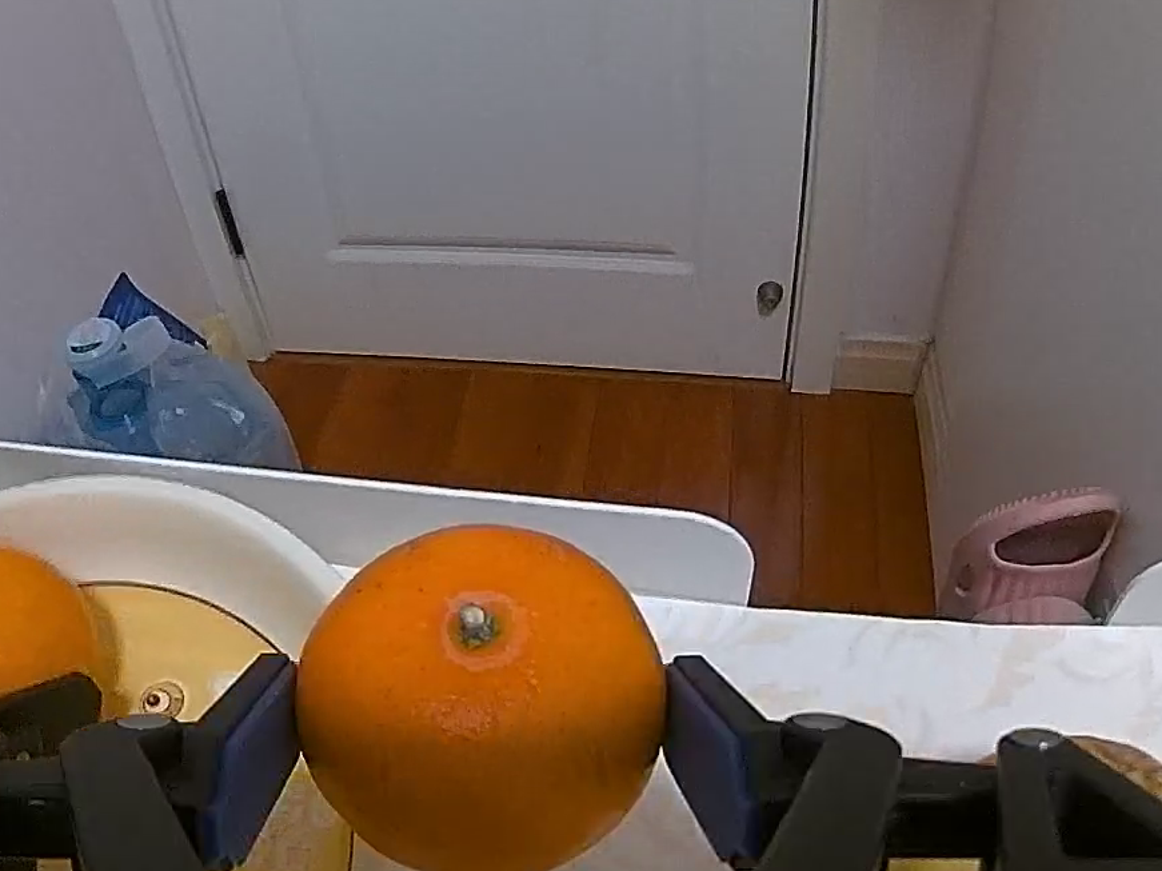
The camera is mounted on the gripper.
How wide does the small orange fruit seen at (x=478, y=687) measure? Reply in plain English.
4.9 cm or so.
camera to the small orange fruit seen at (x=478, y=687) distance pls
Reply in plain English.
Depth: 12.1 cm.
